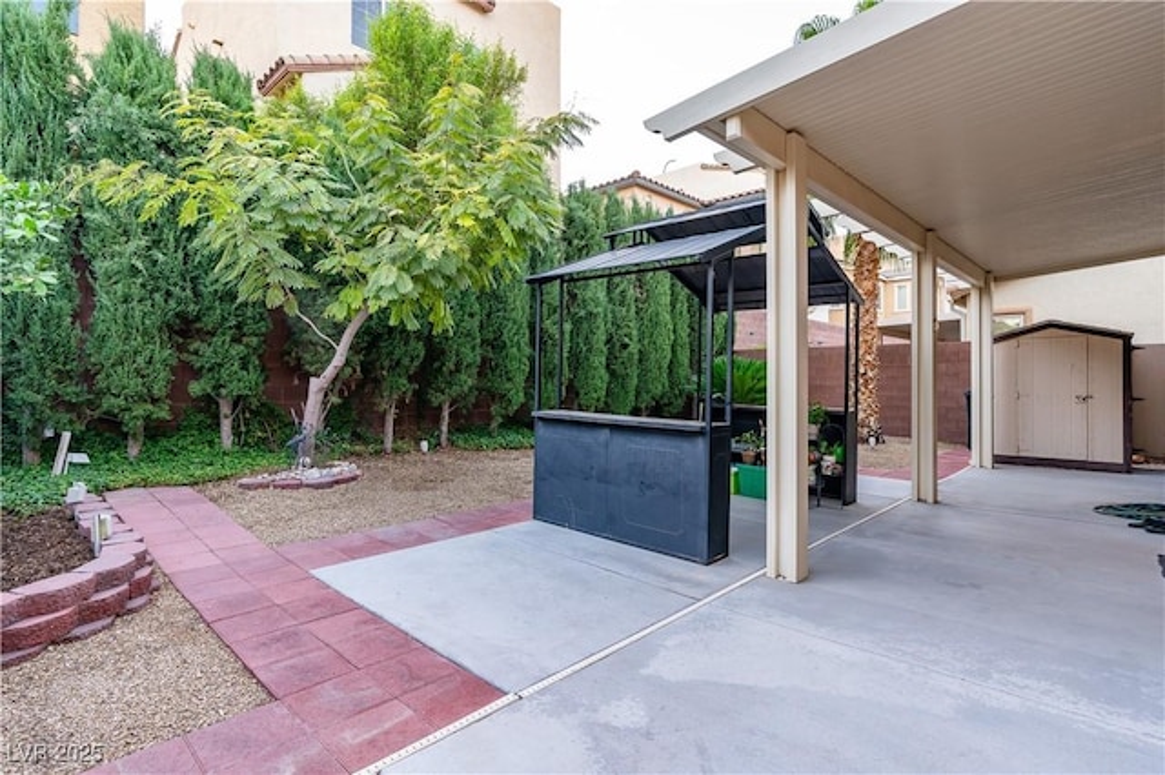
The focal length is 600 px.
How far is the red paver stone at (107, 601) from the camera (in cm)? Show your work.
Edge pixels: (78, 614), (129, 596)
Actual size ≈ 25.4 cm
Size in the image = √((129 - 78)² + (614 - 596)²) = 54 px
Distance from the camera = focal length × actual size / size in the image = 600 × 25.4 / 54 = 282.2 cm
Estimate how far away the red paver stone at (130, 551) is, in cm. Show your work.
Edge pixels: (101, 557), (149, 554)
Actual size ≈ 26.2 cm
Size in the image = √((149 - 101)² + (557 - 554)²) = 48 px
Distance from the camera = focal length × actual size / size in the image = 600 × 26.2 / 48 = 327.5 cm
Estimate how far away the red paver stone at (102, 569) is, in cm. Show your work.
Edge pixels: (93, 590), (136, 565)
Actual size ≈ 25.1 cm
Size in the image = √((136 - 93)² + (590 - 565)²) = 50 px
Distance from the camera = focal length × actual size / size in the image = 600 × 25.1 / 50 = 301.2 cm
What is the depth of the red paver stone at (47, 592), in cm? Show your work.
Edge pixels: (17, 603), (95, 583)
Actual size ≈ 36.3 cm
Size in the image = √((95 - 17)² + (603 - 583)²) = 81 px
Distance from the camera = focal length × actual size / size in the image = 600 × 36.3 / 81 = 268.9 cm
